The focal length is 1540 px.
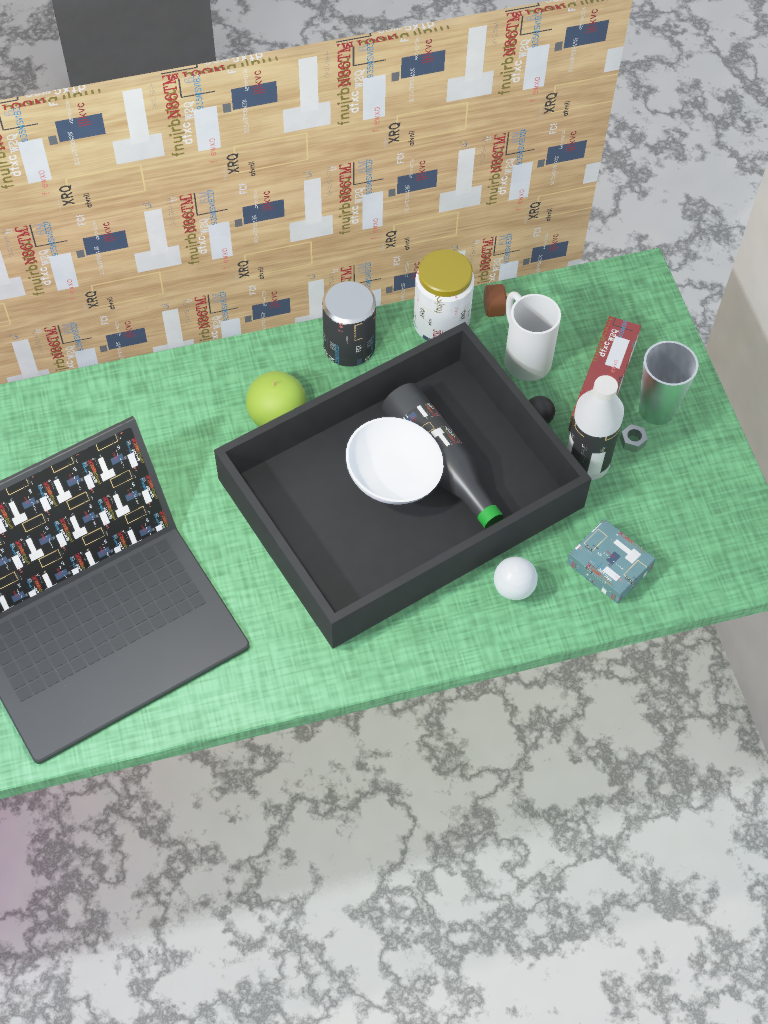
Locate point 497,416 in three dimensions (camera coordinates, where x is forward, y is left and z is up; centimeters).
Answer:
(216.3, -15.9, 13.4)

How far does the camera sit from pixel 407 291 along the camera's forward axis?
8.831 ft

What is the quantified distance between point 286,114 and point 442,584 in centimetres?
74.2

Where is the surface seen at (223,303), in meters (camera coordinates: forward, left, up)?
(2.585, 0.269, 0.349)

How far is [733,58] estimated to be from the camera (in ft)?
11.91

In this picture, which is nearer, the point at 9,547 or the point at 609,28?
the point at 9,547

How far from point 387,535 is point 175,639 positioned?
0.32 meters

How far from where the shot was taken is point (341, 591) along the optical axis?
2.02 metres

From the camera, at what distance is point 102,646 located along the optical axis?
196.8 centimetres

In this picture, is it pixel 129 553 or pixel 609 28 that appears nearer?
pixel 129 553

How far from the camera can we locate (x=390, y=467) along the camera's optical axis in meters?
2.07

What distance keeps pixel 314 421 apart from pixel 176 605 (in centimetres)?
32.1

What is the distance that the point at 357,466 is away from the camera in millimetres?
2051

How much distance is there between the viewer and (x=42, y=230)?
7.610 ft

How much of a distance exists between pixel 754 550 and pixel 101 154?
3.526 ft

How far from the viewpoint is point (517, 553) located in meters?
2.06
